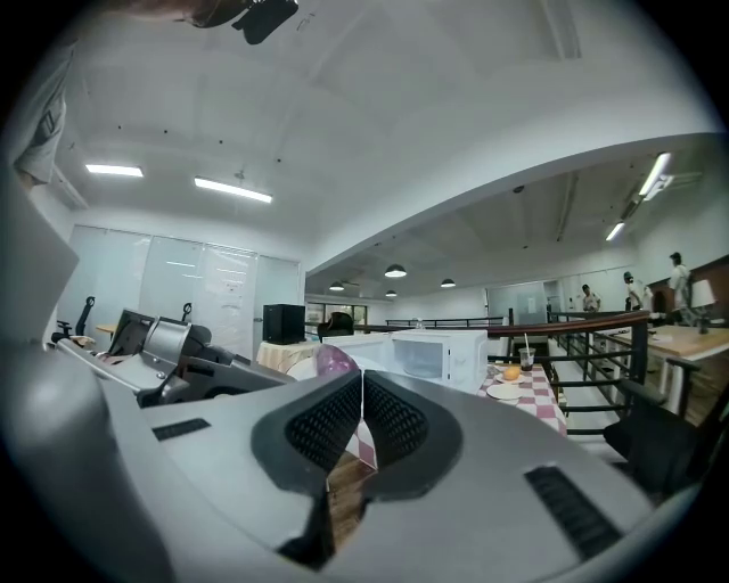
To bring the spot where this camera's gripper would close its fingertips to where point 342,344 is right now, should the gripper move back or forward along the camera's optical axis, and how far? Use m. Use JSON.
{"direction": "forward", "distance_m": 0.594}

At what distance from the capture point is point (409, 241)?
4.127 meters

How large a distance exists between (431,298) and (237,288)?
5.674 meters

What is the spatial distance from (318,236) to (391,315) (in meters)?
3.903

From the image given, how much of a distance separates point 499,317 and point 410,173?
5.181m

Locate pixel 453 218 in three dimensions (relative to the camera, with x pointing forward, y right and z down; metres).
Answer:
(3.069, 1.726, -1.416)

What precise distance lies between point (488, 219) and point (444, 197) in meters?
2.292

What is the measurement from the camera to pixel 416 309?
6.047 m

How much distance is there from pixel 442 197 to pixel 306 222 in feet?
10.531

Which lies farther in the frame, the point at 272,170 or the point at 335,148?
the point at 272,170

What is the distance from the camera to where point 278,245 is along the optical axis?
3433mm

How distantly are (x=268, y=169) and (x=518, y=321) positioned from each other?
7354 mm

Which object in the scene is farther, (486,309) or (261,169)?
(486,309)

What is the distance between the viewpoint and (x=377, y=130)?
191.5cm

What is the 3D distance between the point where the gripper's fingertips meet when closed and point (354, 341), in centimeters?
65.7

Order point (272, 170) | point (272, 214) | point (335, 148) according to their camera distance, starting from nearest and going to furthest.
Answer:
point (335, 148)
point (272, 170)
point (272, 214)

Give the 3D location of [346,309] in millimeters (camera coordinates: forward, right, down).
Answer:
(6239, -740, 734)

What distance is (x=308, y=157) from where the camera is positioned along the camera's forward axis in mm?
2388

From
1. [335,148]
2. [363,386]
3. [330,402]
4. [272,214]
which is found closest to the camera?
[330,402]

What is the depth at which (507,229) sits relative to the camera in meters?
3.041

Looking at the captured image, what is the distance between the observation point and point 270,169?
8.172 ft

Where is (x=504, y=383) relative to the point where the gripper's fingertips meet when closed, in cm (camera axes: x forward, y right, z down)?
(47.2, 60.6, 35.9)

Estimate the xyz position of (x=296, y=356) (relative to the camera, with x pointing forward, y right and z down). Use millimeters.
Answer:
(1626, -721, 696)

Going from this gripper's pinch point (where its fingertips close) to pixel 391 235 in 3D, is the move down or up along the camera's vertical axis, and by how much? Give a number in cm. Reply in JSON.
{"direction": "up", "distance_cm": 75.2}

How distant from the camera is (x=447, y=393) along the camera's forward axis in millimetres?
70

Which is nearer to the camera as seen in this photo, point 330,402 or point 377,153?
point 330,402

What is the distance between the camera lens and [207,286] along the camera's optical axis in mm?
2589
